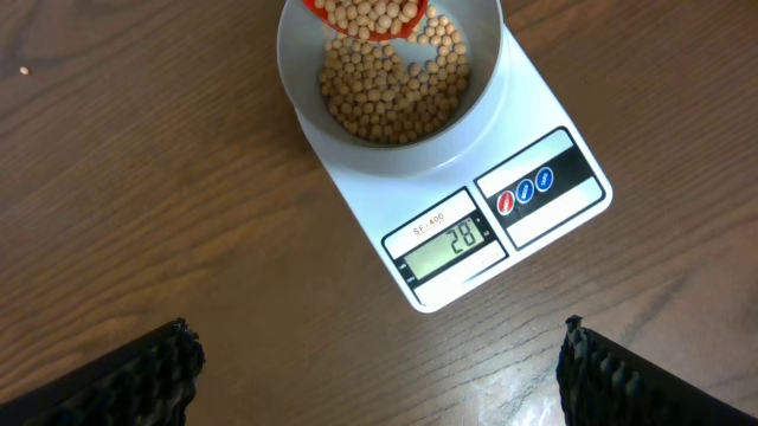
The sideways correction needed to align the end effector with the red button at (506, 200) is 82 millimeters to the right.
Distance from the fingertips to the scoop at (377, 37): 147 millimeters.
From where the picture was taken, the red button at (506, 200) is about 252 millimeters away.
Laterally, the white scale at (456, 219) lies away from the gripper tips by 50 millimeters to the right.
